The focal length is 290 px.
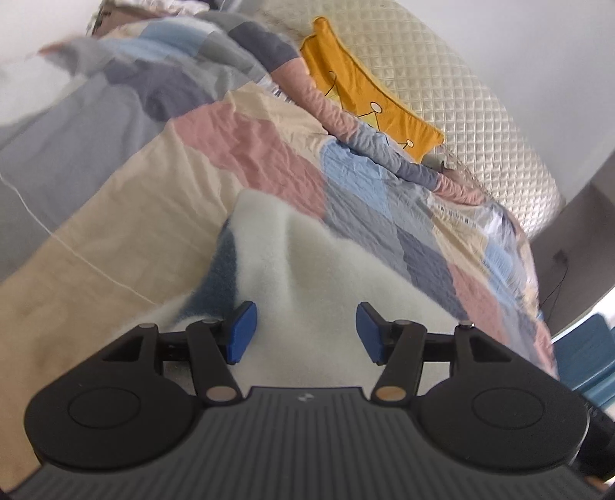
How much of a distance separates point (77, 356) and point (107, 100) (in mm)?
278

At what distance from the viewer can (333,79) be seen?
835mm

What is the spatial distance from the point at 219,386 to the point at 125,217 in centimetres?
19.9

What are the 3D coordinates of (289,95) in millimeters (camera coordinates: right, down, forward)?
(-45, -335, 604)

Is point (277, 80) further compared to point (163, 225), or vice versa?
point (277, 80)

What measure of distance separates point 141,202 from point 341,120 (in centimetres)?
56.1

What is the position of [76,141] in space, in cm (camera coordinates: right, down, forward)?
(-22.3, -9.6, 19.7)

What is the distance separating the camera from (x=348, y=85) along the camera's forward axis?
2.801ft

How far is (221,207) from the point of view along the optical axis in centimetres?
28.0

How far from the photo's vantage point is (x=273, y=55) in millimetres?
562

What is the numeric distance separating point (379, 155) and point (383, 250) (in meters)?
0.36

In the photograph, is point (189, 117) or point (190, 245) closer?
point (190, 245)

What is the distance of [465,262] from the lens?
0.68 metres

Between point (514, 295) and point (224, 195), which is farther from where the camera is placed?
point (514, 295)

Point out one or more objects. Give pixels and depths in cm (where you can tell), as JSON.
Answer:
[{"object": "yellow pillow", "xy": [365, 96], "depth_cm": 89.7}, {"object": "cream quilted headboard", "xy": [461, 115], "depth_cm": 102.5}, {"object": "fluffy white garment", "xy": [308, 262]}, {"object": "patchwork quilt", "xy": [250, 142], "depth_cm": 40.3}]

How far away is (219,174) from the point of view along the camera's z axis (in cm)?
31.5

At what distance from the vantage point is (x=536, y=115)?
1029 millimetres

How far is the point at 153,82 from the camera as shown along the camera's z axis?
12.55 inches
